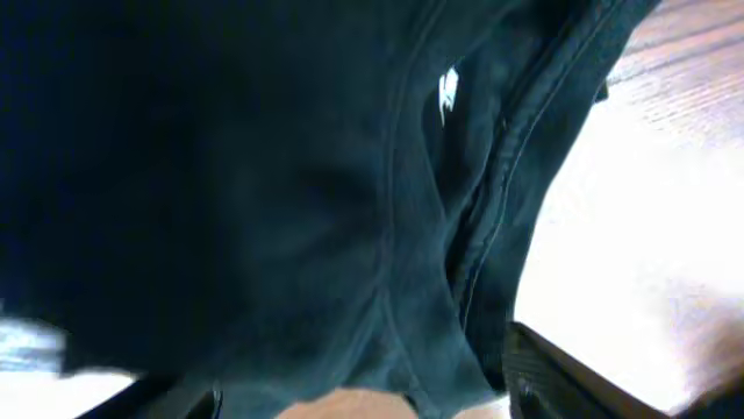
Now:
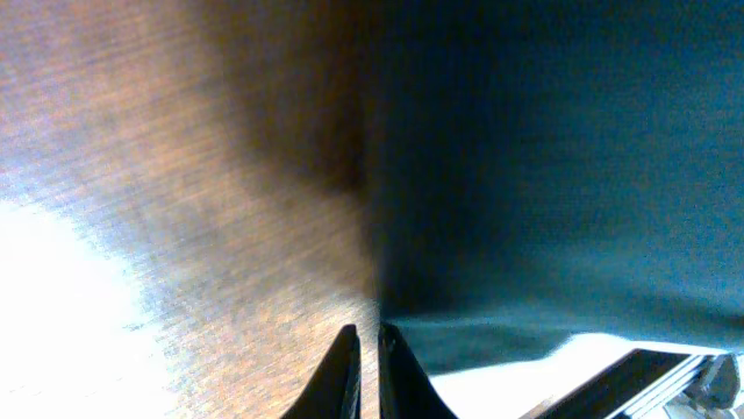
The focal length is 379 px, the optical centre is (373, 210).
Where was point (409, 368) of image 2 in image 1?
on the gripper
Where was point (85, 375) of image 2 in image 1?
out of view
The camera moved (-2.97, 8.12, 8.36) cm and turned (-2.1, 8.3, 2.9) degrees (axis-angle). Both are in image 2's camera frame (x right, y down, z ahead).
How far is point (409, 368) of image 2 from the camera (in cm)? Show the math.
In image 1: it moves with the camera, so can't triangulate
Estimated depth ≈ 6.9 cm
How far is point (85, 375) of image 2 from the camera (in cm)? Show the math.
In image 1: out of view, so can't triangulate
Estimated depth ≈ 9.0 cm
